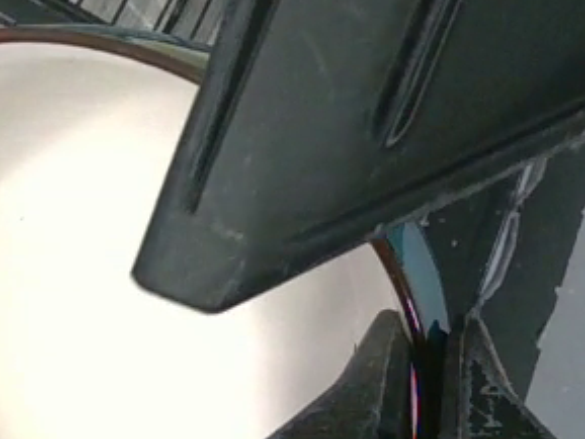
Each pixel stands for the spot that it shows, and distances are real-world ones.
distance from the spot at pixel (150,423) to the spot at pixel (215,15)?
The distance is about 348 mm.
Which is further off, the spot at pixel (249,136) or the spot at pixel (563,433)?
The more distant is the spot at pixel (563,433).
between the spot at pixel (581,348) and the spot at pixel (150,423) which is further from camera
The spot at pixel (581,348) is the farther one.
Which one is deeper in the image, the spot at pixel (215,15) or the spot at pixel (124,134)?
The spot at pixel (215,15), I'd say.
